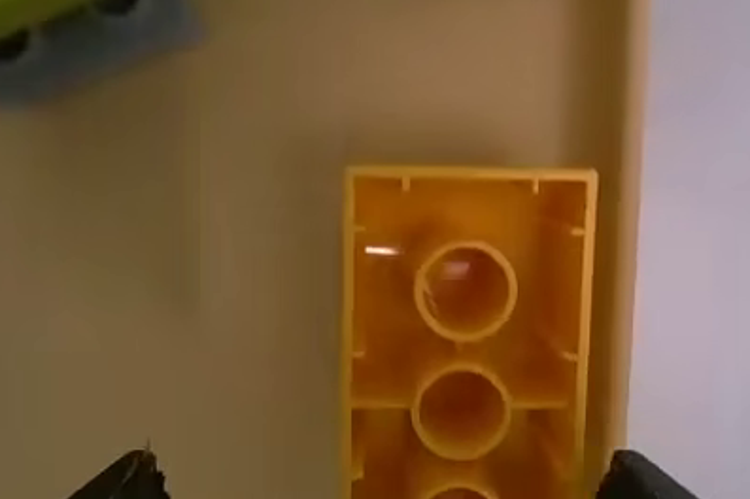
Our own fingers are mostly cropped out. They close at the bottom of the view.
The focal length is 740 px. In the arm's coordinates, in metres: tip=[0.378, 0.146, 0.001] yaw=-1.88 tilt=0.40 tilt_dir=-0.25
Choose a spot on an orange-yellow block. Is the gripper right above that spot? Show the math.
Orange-yellow block: pixel (461, 399)
Spot straight below the gripper: (377, 479)
Error right in the picture: about 0.011 m
Error up in the picture: about 0.011 m
Picture right, in the arm's axes = (cos(yaw), sin(yaw)) = (cos(-1.88), sin(-1.88)) = (-0.304, -0.953)
Picture up, in the arm's axes = (-sin(yaw), cos(yaw)) = (0.953, -0.304)
Move = error right * picture right + error up * picture up = 0.011 * (-0.304, -0.953) + 0.011 * (0.953, -0.304) = (0.007, -0.014) m
New position = tip + move = (0.378, 0.146) + (0.007, -0.014) = (0.385, 0.132) m
Distance to move = sqrt(0.007^2 + (-0.014)^2) = 0.016 m
Lined up (within 0.02 m)? 0.016 < 0.02, so yes
